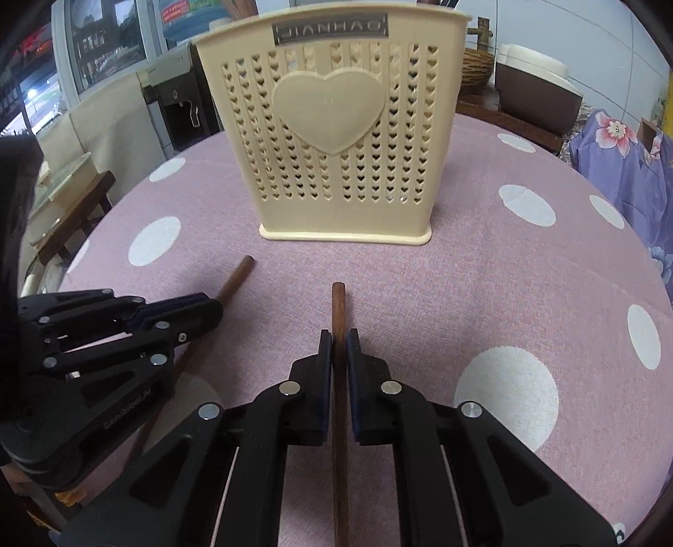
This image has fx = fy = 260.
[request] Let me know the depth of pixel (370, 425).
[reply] 64 mm
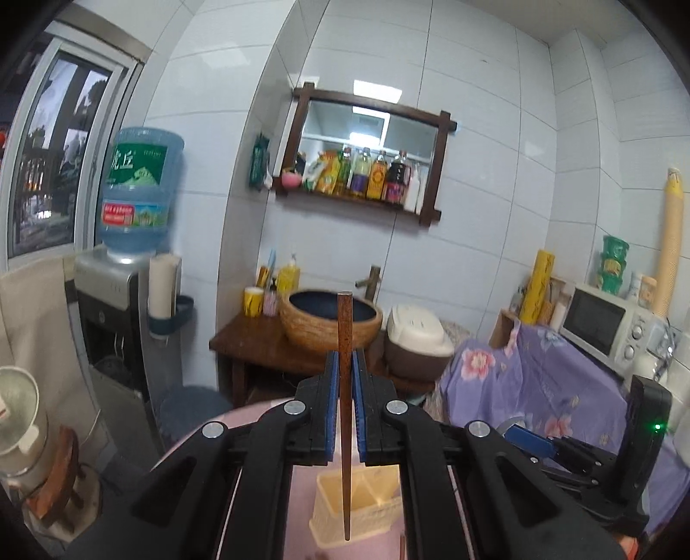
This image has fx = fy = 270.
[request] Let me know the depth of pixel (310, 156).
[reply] 1100 mm
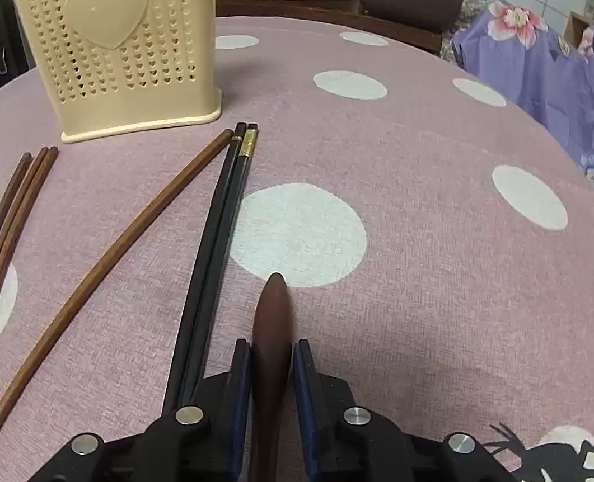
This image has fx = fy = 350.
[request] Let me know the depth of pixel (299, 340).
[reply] 121 mm
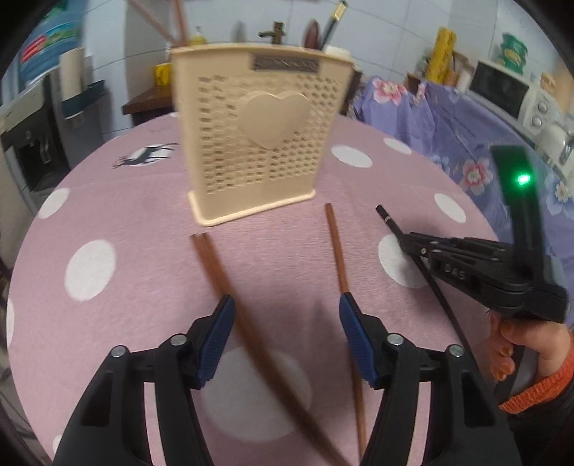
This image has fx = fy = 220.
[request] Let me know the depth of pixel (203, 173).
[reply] 153 mm
